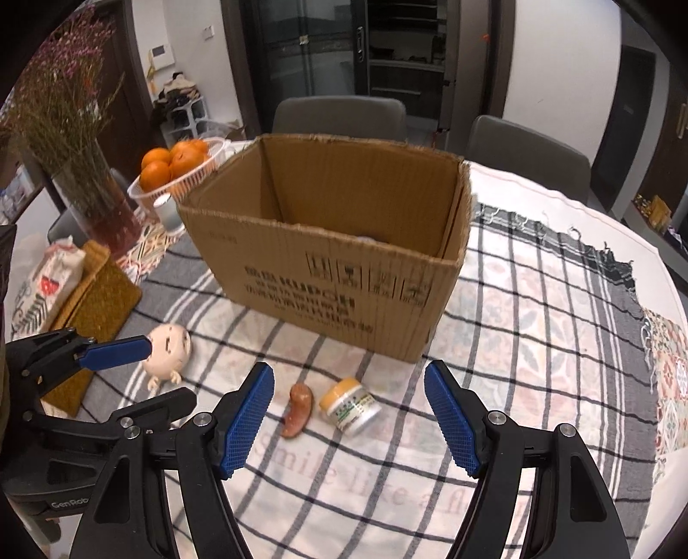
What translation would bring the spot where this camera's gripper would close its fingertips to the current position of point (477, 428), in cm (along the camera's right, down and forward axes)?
(3.9, 0.5, -6.1)

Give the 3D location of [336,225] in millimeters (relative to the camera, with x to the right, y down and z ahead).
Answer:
(-16, -92, 339)

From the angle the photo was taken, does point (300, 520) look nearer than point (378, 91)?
Yes

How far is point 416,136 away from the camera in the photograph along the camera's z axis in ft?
7.671

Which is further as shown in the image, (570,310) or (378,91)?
(378,91)

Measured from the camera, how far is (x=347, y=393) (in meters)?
0.203

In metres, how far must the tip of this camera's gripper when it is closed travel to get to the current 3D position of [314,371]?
0.137

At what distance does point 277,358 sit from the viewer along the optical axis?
266 millimetres

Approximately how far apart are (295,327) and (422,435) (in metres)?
0.174

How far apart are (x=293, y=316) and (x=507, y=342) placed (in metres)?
0.238

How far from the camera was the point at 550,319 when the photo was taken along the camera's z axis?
270 mm

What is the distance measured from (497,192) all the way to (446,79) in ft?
3.958

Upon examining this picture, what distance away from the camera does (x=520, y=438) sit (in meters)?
0.060

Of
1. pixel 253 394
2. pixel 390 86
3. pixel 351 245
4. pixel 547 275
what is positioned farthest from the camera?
pixel 390 86

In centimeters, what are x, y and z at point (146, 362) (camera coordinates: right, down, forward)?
(-22.2, 7.3, 22.4)

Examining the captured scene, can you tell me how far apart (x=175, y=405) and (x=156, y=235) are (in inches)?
18.01

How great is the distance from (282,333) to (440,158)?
24.3cm

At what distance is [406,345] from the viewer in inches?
8.76

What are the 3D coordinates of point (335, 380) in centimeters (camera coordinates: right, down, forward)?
(-1.2, 8.3, 25.0)

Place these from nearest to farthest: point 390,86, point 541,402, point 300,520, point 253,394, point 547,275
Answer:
point 253,394 → point 300,520 → point 541,402 → point 547,275 → point 390,86

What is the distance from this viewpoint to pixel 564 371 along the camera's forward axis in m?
0.228

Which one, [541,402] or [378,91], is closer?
[541,402]

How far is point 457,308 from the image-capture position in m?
0.290

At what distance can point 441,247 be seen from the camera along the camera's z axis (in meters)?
0.291

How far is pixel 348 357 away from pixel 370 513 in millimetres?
158

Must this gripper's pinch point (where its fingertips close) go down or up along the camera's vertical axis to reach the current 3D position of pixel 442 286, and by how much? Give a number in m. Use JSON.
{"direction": "up", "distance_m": 0.042}

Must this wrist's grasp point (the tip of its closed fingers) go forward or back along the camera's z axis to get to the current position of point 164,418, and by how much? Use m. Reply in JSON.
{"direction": "back", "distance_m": 0.031}
